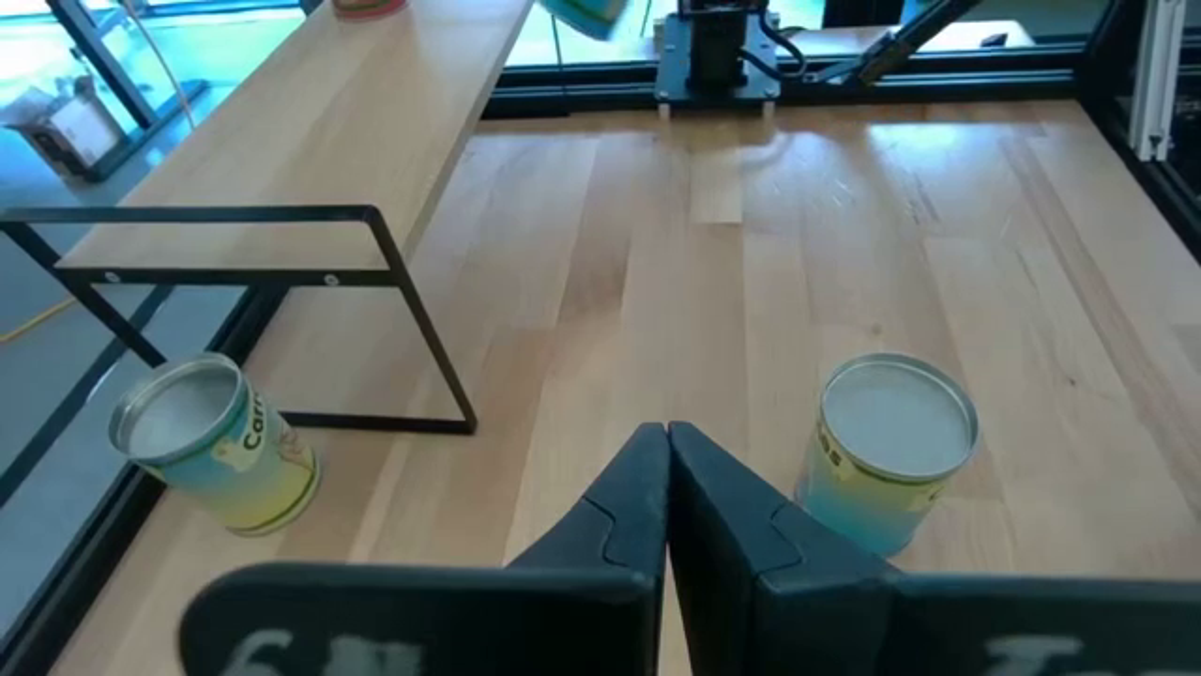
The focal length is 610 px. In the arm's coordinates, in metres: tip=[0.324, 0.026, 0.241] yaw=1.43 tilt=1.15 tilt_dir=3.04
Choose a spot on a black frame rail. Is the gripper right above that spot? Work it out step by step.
Black frame rail: pixel (77, 278)
Where the gripper would land: below the picture
Offset right in the picture ≈ -0.307 m
Offset up in the picture ≈ 0.193 m
Picture right, in the arm's axes = (cos(yaw), sin(yaw)) = (cos(1.43), sin(1.43)) = (0.140, 0.990)
Picture up, in the arm's axes = (-sin(yaw), cos(yaw)) = (-0.990, 0.140)
Move = offset right × picture right + offset up × picture up = -0.307 × (0.140, 0.990) + 0.193 × (-0.990, 0.140) = (-0.234, -0.277) m
Goal = tip + move = (0.324, 0.026) + (-0.234, -0.277) = (0.090, -0.251) m
Length of the move = √((-0.234)² + (-0.277)²) = 0.363 m
Lined up (within 0.02 m)? 0.363 ≥ 0.02, so no
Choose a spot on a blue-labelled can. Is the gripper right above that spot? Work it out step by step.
Blue-labelled can: pixel (197, 429)
Where the gripper would land: below the picture
Offset right in the picture ≈ -0.242 m
Offset up in the picture ≈ 0.133 m
Picture right, in the arm's axes = (cos(yaw), sin(yaw)) = (cos(1.43), sin(1.43)) = (0.140, 0.990)
Picture up, in the arm's axes = (-sin(yaw), cos(yaw)) = (-0.990, 0.140)
Move = offset right × picture right + offset up × picture up = -0.242 × (0.140, 0.990) + 0.133 × (-0.990, 0.140) = (-0.166, -0.221) m
Goal = tip + move = (0.324, 0.026) + (-0.166, -0.221) = (0.158, -0.195) m
Length of the move = √((-0.166)² + (-0.221)²) = 0.276 m
Lined up (within 0.02 m)? 0.276 ≥ 0.02, so no
